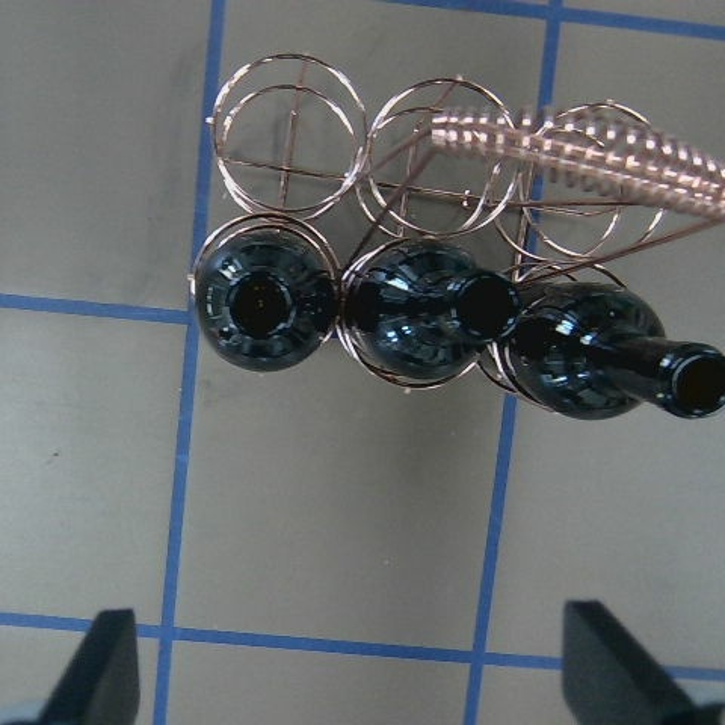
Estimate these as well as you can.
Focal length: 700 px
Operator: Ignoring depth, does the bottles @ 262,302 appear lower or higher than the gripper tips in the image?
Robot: higher
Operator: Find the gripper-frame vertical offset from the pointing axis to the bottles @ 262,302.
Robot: up: 7.1 cm
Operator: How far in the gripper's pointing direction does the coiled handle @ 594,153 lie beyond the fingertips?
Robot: about 4.2 cm
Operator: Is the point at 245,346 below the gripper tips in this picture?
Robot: no
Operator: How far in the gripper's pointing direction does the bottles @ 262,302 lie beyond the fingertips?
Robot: about 10.2 cm
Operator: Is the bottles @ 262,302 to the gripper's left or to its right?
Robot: left
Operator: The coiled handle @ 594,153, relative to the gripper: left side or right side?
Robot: right
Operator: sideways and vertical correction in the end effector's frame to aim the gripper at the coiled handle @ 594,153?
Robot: right: 7.1 cm, then up: 11.3 cm
